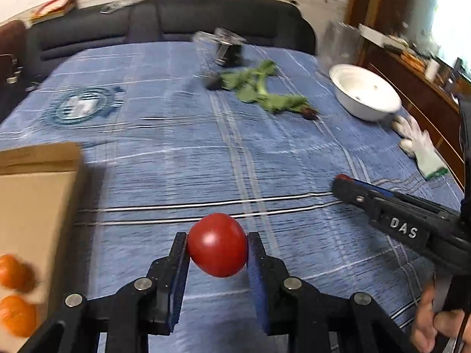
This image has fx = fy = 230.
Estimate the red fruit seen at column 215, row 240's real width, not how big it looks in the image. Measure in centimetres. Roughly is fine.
3 centimetres.
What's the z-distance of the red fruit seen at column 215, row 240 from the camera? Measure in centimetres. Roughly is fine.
11 centimetres.
